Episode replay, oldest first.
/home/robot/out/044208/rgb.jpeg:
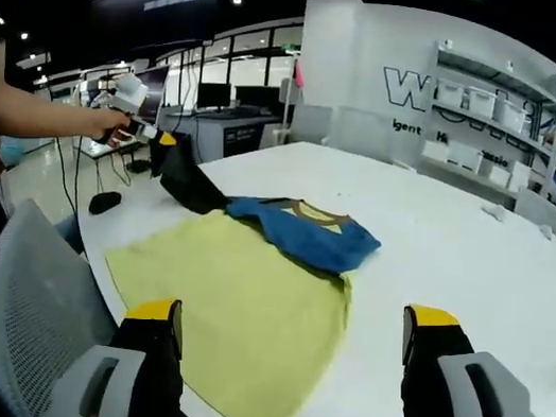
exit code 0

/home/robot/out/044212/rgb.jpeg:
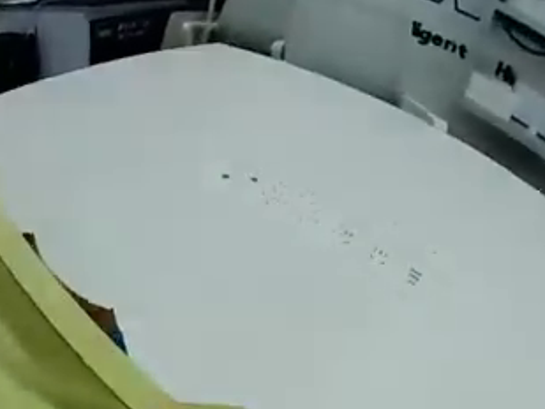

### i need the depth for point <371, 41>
1295 mm

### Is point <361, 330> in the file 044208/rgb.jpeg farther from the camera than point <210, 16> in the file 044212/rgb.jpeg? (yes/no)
no

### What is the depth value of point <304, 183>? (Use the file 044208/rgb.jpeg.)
678 mm

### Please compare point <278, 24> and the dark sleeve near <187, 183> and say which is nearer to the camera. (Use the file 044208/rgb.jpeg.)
the dark sleeve near <187, 183>

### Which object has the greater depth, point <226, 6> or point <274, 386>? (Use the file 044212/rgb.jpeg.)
point <226, 6>

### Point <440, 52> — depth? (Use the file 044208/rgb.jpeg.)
1267 mm

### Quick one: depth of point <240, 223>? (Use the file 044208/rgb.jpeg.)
444 mm

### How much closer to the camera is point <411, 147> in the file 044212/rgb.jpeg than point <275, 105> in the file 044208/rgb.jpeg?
2147 mm

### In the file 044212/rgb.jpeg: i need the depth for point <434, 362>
270 mm

